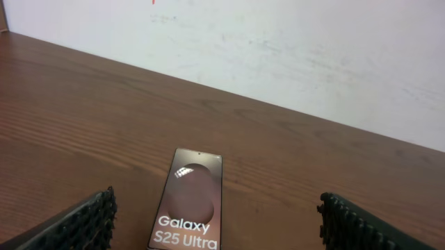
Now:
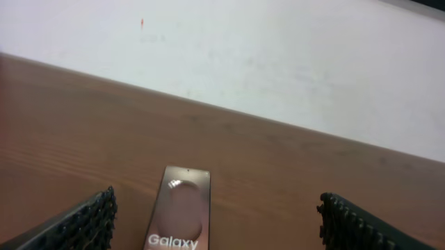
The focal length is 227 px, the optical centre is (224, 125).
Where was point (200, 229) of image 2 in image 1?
[212, 212]
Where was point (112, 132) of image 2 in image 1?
[121, 113]
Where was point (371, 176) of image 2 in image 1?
[387, 168]
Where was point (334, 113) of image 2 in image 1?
[349, 102]
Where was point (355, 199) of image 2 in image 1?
[371, 190]
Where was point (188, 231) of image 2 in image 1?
[200, 214]
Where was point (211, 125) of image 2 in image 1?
[221, 110]
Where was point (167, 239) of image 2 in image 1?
[178, 221]
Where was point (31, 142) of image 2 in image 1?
[39, 119]
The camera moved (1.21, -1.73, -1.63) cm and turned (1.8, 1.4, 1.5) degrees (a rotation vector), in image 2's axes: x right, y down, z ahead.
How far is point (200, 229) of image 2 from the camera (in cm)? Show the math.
In image 1: (212, 212)
Lens distortion: small
With the camera's turn undone = (212, 212) rotated by (-1.8, -1.4, -1.5) degrees = (209, 221)
Parallax in x = 209 - 200 = 9 px, too small to triangulate
Estimated depth ~ 28.5 cm
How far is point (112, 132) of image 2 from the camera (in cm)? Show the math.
In image 1: (121, 113)
Lens distortion: small
With the camera's turn undone = (121, 113) rotated by (-1.8, -1.4, -1.5) degrees = (114, 123)
Parallax in y = 123 - 132 = -9 px, too small to triangulate
Estimated depth ~ 41.7 cm
